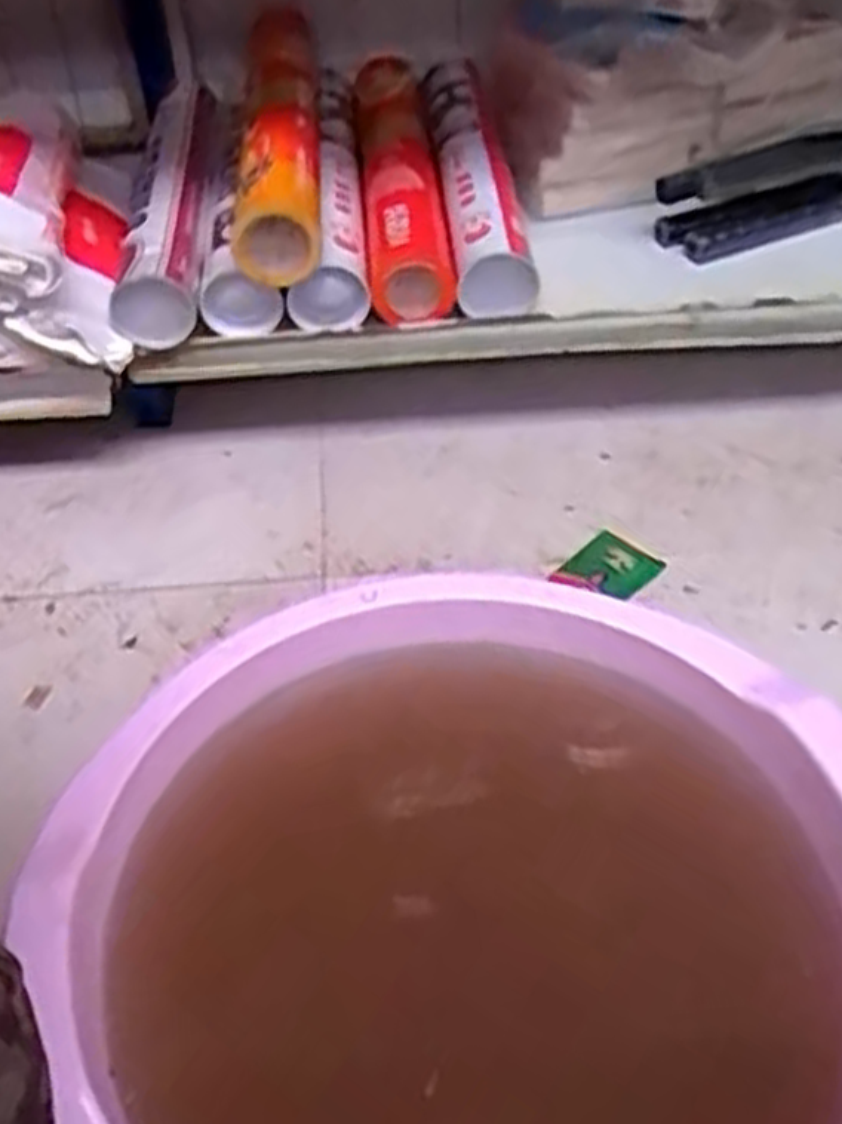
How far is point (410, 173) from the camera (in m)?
0.94
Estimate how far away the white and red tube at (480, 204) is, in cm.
96.0
